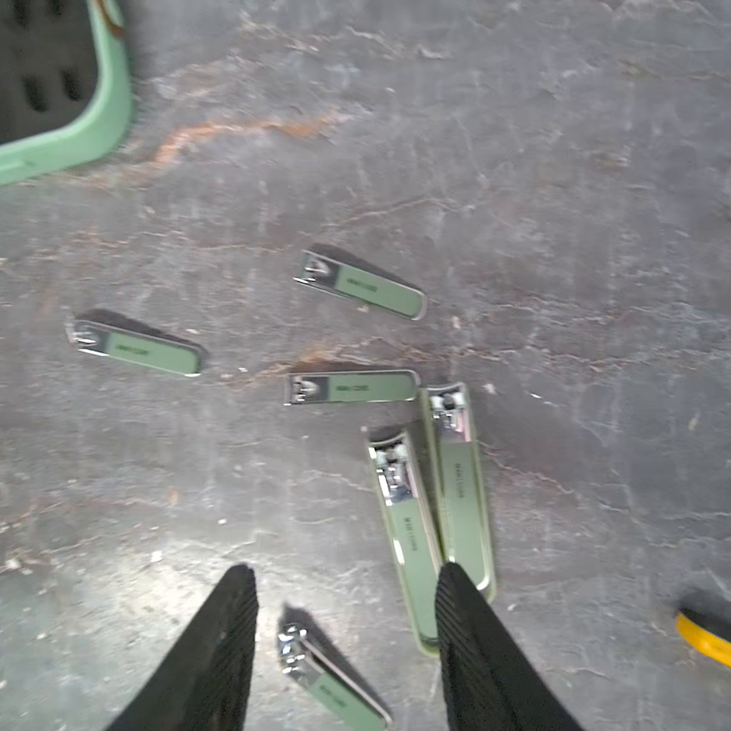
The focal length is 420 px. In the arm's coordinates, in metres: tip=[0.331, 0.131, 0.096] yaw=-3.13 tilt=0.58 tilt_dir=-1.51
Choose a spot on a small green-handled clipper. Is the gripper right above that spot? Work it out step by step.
Small green-handled clipper: at (462, 503)
Where the gripper would land: (356, 513)
Offset right in the image ~ 0.044 m
Offset up in the image ~ 0.005 m
Image right, in the arm's axes = (cos(yaw), sin(yaw)) = (cos(-3.13), sin(-3.13)) = (-1.000, -0.012)
Image up, in the arm's axes = (-sin(yaw), cos(yaw)) = (0.012, -1.000)
Move = offset right * image right + offset up * image up = 0.044 * (-1.000, -0.012) + 0.005 * (0.012, -1.000) = (-0.044, -0.006) m
New position = tip + move = (0.331, 0.131) + (-0.044, -0.006) = (0.287, 0.125) m
Length of the move = sqrt((-0.044)**2 + (-0.006)**2) = 0.044 m
Lined up (within 0.02 m)? 0.044 >= 0.02, so no
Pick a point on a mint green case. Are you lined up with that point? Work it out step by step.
Mint green case: at (85, 141)
Where the gripper would land: (356, 513)
Offset right in the image ~ -0.119 m
Offset up in the image ~ 0.150 m
Image right, in the arm's axes = (cos(yaw), sin(yaw)) = (cos(-3.13), sin(-3.13)) = (-1.000, -0.012)
Image up, in the arm's axes = (-sin(yaw), cos(yaw)) = (0.012, -1.000)
Move = offset right * image right + offset up * image up = -0.119 * (-1.000, -0.012) + 0.150 * (0.012, -1.000) = (0.121, -0.149) m
New position = tip + move = (0.331, 0.131) + (0.121, -0.149) = (0.452, -0.018) m
Length of the move = sqrt(0.121**2 + (-0.149)**2) = 0.192 m
Lined up (within 0.02 m)? 0.192 >= 0.02, so no
